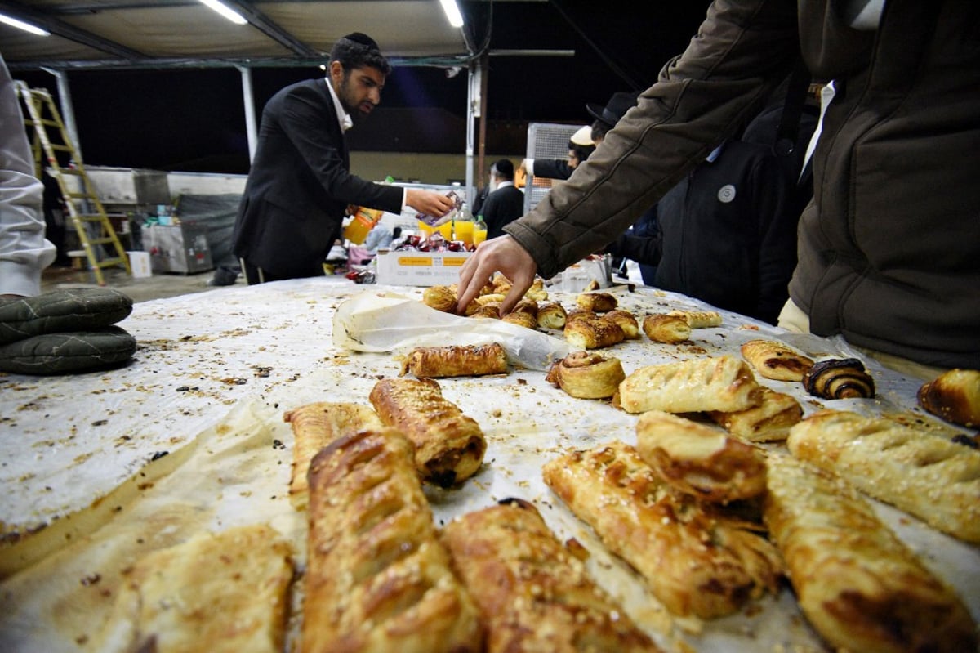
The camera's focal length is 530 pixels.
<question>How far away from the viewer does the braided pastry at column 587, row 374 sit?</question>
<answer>The depth is 49 cm.</answer>
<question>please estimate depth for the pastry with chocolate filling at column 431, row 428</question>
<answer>The pastry with chocolate filling at column 431, row 428 sits about 38 cm away.</answer>
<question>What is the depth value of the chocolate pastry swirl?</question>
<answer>The depth is 48 cm.</answer>
